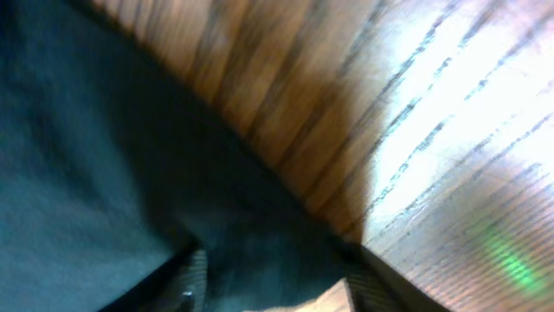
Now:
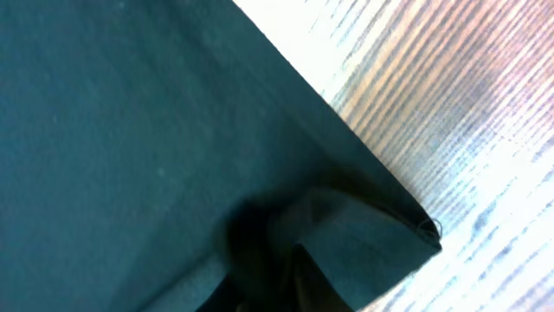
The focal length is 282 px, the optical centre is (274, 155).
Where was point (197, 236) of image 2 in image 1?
out of view
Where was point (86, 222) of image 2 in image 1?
out of view
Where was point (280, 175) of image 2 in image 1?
out of view
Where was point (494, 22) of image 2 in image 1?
out of view
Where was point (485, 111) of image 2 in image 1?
out of view
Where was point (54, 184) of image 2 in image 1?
out of view
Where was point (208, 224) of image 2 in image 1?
out of view
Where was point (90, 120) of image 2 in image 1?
out of view
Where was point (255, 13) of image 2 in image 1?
out of view
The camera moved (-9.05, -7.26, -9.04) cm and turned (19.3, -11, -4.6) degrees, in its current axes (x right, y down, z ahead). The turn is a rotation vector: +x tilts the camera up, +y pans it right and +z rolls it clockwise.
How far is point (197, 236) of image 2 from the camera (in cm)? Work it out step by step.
Same point in image 1: out of view, so can't triangulate
Depth ≈ 18.4 cm
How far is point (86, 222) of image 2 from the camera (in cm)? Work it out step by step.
Same point in image 1: out of view, so can't triangulate
Depth ≈ 19.9 cm
